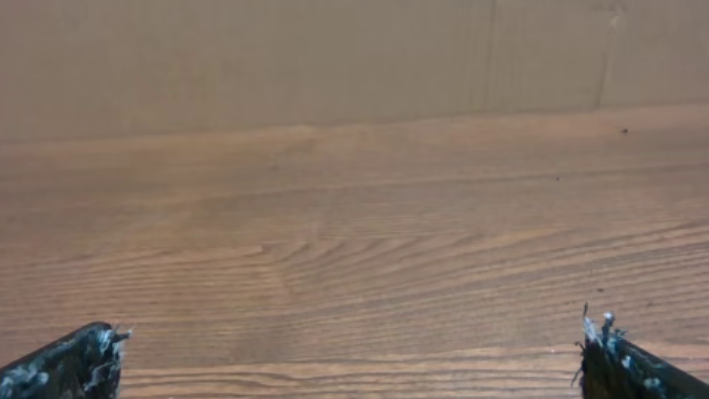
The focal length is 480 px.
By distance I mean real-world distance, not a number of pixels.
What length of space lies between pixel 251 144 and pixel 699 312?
0.465 meters

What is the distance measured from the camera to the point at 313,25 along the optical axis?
1.841 ft

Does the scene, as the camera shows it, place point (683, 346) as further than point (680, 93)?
No

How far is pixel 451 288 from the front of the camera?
0.349 meters

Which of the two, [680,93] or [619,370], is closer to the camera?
[619,370]

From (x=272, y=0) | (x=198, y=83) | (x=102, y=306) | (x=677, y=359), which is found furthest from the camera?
(x=198, y=83)

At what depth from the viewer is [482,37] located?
570 millimetres

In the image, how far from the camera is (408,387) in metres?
0.283

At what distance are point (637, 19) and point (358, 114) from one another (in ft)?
1.164

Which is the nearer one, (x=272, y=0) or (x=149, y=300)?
(x=149, y=300)

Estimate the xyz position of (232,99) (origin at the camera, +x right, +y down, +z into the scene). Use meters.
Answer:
(-0.155, -0.127, 0.607)

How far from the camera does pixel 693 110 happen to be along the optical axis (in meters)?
0.586

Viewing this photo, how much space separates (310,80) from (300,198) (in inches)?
7.67

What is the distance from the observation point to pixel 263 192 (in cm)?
48.1

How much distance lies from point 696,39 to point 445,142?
0.340 meters

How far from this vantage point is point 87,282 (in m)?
0.381

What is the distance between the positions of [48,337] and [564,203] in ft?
1.392

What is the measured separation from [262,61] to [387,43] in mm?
155

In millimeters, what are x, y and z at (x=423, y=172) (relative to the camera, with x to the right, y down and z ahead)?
(71, -29, 496)

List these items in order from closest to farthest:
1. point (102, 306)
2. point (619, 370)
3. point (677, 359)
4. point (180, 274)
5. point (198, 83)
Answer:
point (619, 370) < point (677, 359) < point (102, 306) < point (180, 274) < point (198, 83)

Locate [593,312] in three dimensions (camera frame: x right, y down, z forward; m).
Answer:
(0.160, 0.076, 0.322)

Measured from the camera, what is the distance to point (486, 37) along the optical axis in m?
0.570

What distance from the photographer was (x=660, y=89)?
0.605 m
